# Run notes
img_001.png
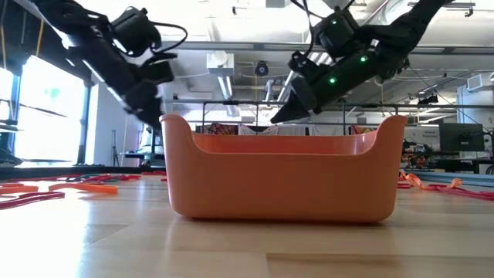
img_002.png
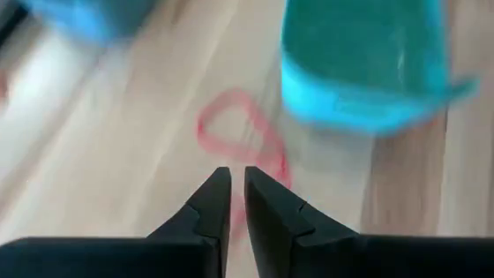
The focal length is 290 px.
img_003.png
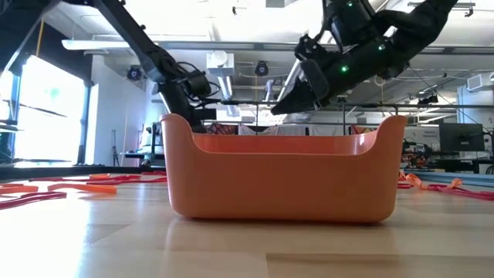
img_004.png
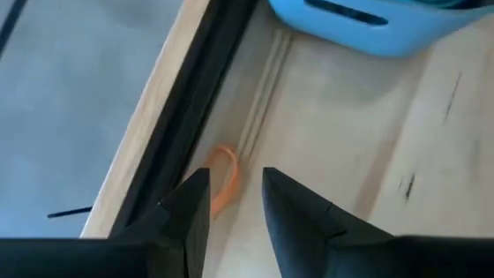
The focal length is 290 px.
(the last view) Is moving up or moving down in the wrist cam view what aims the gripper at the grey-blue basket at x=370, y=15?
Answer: up
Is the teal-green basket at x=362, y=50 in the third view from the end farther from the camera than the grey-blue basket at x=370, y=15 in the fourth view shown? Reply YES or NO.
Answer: YES
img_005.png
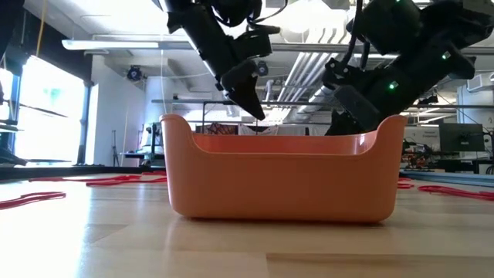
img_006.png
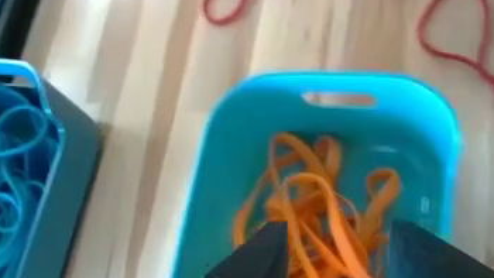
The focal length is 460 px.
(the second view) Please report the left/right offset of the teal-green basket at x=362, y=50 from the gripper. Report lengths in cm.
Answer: right: 10.6
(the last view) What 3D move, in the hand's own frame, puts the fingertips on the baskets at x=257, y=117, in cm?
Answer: left: 3.1, up: 0.3, forward: 10.8
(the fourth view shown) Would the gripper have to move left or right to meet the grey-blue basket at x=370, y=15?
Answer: right
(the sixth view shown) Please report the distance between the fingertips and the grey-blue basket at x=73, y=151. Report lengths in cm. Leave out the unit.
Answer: 20.0
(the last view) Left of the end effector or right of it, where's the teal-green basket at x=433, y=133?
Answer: right
